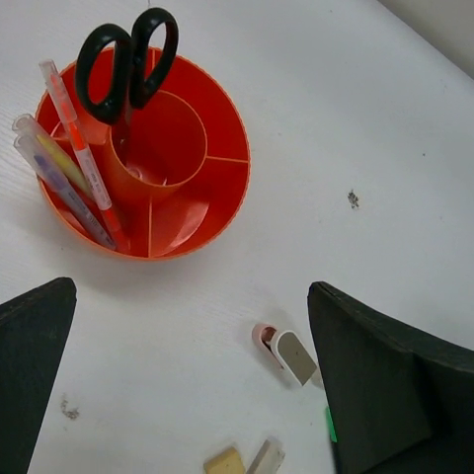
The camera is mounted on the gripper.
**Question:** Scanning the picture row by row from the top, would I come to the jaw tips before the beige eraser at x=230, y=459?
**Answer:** yes

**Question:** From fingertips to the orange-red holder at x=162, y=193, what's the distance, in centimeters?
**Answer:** approx. 11.1 centimeters

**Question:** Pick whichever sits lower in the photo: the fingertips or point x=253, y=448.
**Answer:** point x=253, y=448

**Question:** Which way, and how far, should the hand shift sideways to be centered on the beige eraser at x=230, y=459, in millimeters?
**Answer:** right: 30 millimeters

